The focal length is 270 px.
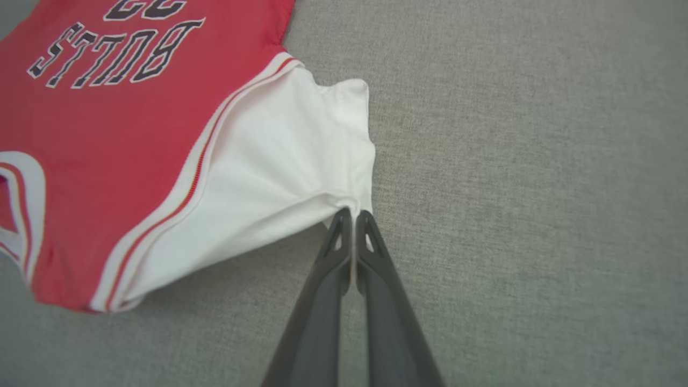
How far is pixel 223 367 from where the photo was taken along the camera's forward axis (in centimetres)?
11.5

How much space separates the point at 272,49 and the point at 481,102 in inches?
5.15

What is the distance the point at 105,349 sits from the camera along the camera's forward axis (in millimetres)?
124

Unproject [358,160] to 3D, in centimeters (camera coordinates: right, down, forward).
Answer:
(0.8, -1.5, 12.8)

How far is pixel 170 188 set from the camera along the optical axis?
13.3cm

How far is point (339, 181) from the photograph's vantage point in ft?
0.392

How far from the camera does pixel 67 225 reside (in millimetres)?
132

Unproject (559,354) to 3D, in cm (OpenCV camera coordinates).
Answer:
(8.8, 6.6, 10.2)

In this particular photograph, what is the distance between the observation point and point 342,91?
0.488 feet

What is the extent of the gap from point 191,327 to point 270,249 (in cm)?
5.1

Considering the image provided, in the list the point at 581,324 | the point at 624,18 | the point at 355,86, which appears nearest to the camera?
the point at 581,324

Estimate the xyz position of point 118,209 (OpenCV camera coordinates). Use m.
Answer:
(-0.115, 0.009, 0.132)

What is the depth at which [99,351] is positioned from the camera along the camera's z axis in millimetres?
124

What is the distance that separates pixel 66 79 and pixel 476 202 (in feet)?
0.920

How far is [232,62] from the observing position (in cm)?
16.4

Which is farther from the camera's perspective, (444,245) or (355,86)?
(355,86)

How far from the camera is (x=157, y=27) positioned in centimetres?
18.9

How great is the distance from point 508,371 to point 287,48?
0.213 m

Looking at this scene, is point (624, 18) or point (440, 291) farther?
point (624, 18)

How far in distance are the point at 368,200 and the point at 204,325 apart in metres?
0.096

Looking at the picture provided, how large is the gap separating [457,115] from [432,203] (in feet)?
0.182

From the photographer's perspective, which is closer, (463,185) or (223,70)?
(463,185)

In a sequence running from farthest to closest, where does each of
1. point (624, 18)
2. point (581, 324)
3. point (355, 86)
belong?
1. point (624, 18)
2. point (355, 86)
3. point (581, 324)
